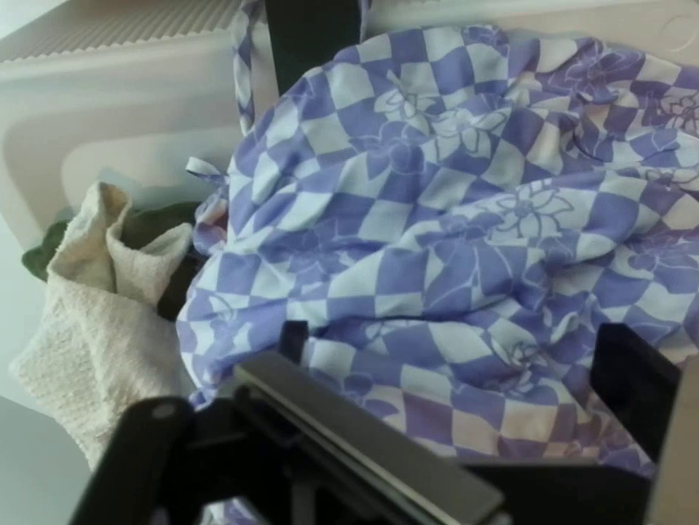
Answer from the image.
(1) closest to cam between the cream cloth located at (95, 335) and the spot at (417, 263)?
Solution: The spot at (417, 263) is closer to the camera.
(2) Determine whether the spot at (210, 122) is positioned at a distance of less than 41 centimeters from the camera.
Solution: yes
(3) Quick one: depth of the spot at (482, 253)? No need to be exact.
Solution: About 16 centimeters.
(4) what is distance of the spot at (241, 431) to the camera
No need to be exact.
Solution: I'd say 11 centimeters.
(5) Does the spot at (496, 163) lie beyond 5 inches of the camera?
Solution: yes
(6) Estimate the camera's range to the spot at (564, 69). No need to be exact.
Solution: It's 21 centimeters away.
